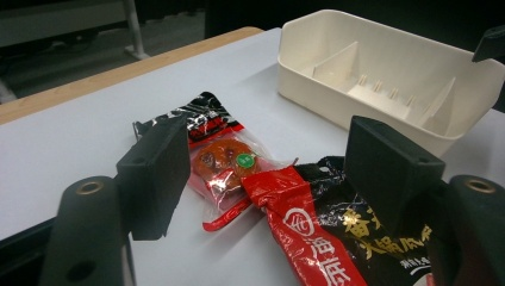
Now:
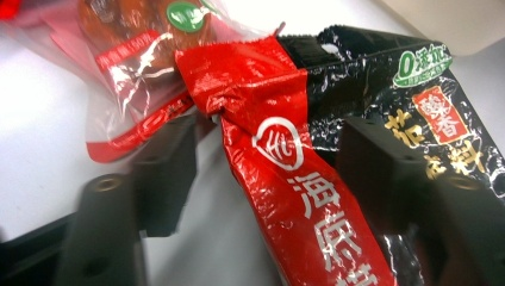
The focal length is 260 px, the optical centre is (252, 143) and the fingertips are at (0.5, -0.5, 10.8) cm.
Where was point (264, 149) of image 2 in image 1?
[290, 225]
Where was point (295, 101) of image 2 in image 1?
[305, 199]
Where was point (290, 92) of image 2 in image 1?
[301, 194]
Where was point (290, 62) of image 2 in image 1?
[300, 178]
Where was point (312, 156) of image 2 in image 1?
[318, 228]
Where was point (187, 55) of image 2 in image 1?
[247, 179]
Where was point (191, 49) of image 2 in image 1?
[248, 176]
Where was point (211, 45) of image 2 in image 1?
[258, 173]
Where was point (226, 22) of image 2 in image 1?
[266, 160]
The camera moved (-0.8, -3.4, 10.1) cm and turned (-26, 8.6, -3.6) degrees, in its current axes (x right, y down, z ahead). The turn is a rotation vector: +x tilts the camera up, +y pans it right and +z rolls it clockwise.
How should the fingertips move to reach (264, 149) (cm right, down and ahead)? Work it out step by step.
Same point in image 1: (290, 225)
Lens distortion: small
Corrected for the turn = (290, 225) rotated by (26, -8.6, 3.6) degrees = (248, 105)
Parallax in y = 105 - 149 = -44 px
Pixels from centre = 105 - 143 = -38 px
Depth = (focal length × move down - pixels from centre × move ahead) / parallax = (260 × (-3.4) - (-38) × 10.1) / (-44) = (-884 - (-383.8)) / (-44) = -500.2 / (-44) = 11.4 cm
Right of the camera = (x - centre x) × depth / focal length = (264 - 252) × 11.4 / 260 = 0.5 cm
Down from the camera = (y - centre y) × depth / focal length = (149 - 143) × 11.4 / 260 = 0.3 cm
From the fingertips = (right, down, depth) - fingertips = (0.5, 0.3, 11.4) - (0.5, -0.5, 10.8) = (0.0, 0.8, 0.6) cm
Between the fingers? yes
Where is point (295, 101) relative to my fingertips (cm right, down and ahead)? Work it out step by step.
Same point in image 1: (305, 199)
Lens distortion: small
Corrected for the turn = (305, 199) rotated by (26, -8.6, 3.6) degrees = (265, 81)
Parallax in x = 265 - 295 = -30 px
Pixels from centre = 265 - 252 = 13 px
Depth = (focal length × move right - pixels from centre × move ahead) / parallax = (260 × (-0.8) - 13 × 10.1) / (-30) = (-208 - 131.3) / (-30) = -339.3 / (-30) = 11.3 cm
Right of the camera = (x - centre x) × depth / focal length = (295 - 252) × 11.3 / 260 = 1.9 cm
Down from the camera = (y - centre y) × depth / focal length = (101 - 143) × 11.3 / 260 = -1.8 cm
From the fingertips = (right, down, depth) - fingertips = (1.9, -1.8, 11.3) - (0.5, -0.5, 10.8) = (1.4, -1.3, 0.5) cm
Between the fingers? maybe
